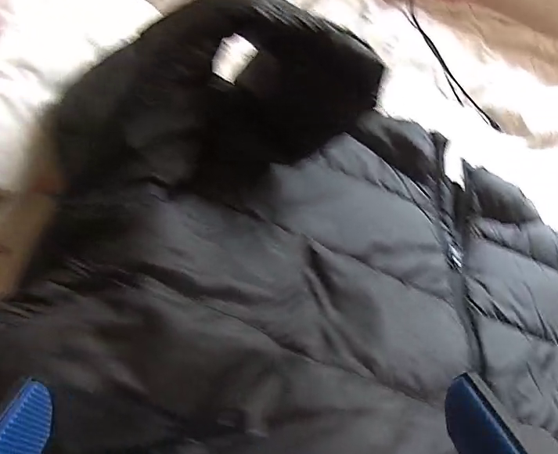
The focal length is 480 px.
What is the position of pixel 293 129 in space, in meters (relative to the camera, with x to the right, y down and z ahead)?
(0.011, -0.069, 0.336)

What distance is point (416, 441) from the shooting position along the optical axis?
204mm

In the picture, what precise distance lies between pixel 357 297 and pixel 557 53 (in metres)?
0.933

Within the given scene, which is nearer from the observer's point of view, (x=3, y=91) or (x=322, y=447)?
(x=322, y=447)

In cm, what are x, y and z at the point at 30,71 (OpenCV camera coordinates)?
(-16.9, -11.0, 29.0)

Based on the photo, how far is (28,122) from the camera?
27.0 centimetres

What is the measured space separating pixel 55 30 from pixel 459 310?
370 mm

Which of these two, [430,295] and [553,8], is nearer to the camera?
[430,295]

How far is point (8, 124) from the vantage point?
0.255 metres

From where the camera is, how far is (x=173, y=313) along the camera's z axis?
19.1cm

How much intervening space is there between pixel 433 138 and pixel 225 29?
0.908 feet

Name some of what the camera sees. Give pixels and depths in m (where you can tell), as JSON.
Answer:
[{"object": "black puffer jacket", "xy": [282, 287], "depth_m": 0.251}, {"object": "fur-trimmed hood", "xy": [245, 75]}, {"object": "black cable", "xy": [441, 52]}]

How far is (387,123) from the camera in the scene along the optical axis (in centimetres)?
43.2

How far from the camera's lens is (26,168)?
255 millimetres

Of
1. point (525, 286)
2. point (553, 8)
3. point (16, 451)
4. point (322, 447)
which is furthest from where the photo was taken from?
point (553, 8)

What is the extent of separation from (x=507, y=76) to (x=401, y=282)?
62.1 cm

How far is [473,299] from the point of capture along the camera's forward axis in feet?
1.122

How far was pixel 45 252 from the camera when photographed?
0.206 m
